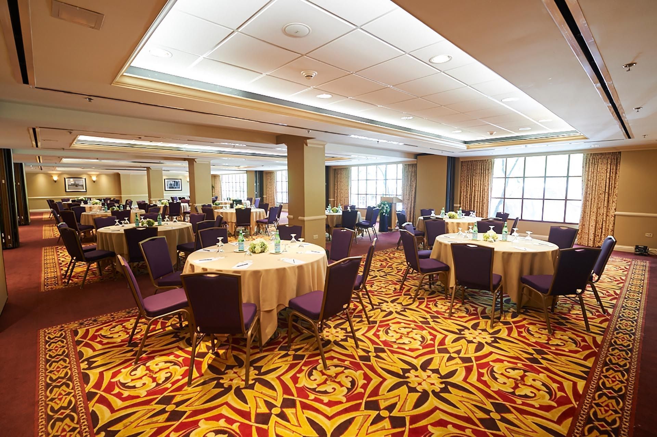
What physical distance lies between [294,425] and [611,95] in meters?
4.67

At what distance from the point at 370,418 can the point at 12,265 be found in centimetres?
802

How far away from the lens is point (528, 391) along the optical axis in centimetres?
252

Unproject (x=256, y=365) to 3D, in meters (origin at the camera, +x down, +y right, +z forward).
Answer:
(1.33, -0.66, 2.85)

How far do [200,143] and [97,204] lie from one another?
7.98 m

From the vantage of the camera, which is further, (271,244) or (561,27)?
(271,244)

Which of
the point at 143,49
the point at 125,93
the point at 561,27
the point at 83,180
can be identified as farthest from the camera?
the point at 83,180

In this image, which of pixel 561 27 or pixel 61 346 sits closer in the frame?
pixel 561 27

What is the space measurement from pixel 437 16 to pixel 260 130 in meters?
4.87

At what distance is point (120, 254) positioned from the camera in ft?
18.3

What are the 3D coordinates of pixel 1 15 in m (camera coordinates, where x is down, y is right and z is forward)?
(-1.21, -1.94, 1.86)

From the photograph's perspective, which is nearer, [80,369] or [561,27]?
[561,27]

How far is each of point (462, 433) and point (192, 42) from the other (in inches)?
151

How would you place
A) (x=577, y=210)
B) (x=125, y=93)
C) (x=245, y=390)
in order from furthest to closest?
(x=577, y=210) → (x=125, y=93) → (x=245, y=390)

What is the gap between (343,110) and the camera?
5.42 meters

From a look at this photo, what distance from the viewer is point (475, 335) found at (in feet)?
11.3

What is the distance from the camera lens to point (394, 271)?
588 centimetres

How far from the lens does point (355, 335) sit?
3.16 metres

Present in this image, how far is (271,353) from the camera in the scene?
3035 millimetres

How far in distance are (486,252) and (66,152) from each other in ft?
37.6

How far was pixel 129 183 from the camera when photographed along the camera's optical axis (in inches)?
798

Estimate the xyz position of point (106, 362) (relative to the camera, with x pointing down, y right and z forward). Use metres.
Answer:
(1.34, -2.06, 2.91)

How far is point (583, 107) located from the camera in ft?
13.2
